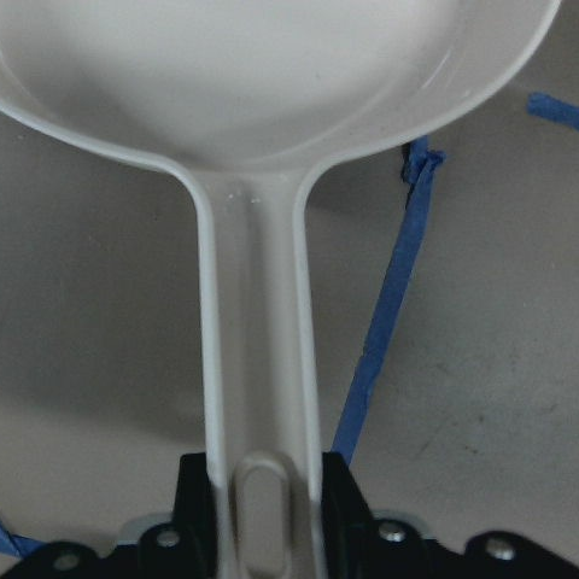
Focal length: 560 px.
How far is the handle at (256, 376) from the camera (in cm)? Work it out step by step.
Actual size: about 2.9 cm
Edge pixels: (204, 378), (315, 374)
Size in the image = sqrt((315 - 204)^2 + (378 - 374)^2) = 111 px
Depth = focal length * actual size / size in the image = 560 * 2.9 / 111 = 14.6 cm
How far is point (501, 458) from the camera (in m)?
0.241
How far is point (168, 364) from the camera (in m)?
0.235
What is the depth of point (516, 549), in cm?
10.3
